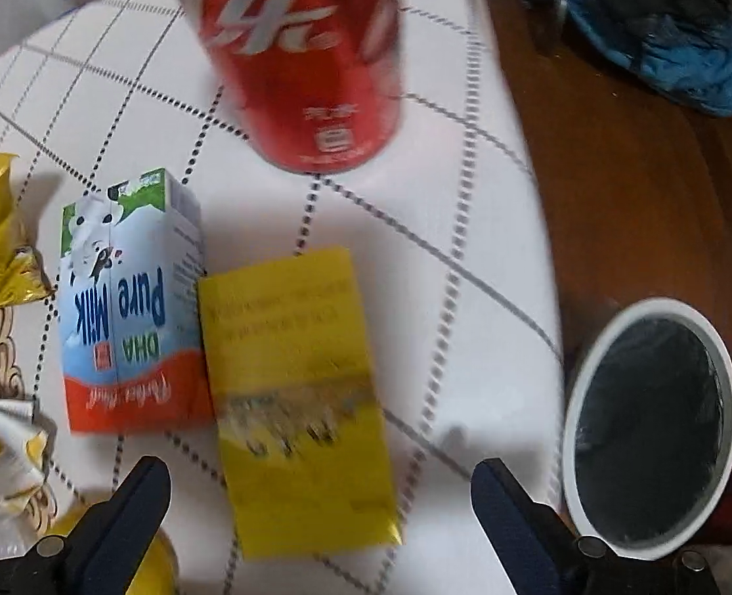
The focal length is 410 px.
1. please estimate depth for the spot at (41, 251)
14.7 cm.
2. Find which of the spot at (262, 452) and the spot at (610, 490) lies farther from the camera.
The spot at (610, 490) is farther.
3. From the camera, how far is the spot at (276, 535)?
11.2 cm from the camera.
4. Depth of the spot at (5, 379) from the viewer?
13.4 cm.
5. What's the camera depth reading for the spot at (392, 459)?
I'd say 12.7 cm.
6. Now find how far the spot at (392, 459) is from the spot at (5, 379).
About 18.3 cm apart.
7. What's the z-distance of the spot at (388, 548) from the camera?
Depth: 12.0 cm.
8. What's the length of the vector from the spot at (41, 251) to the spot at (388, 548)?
Somewhere around 20.0 cm.
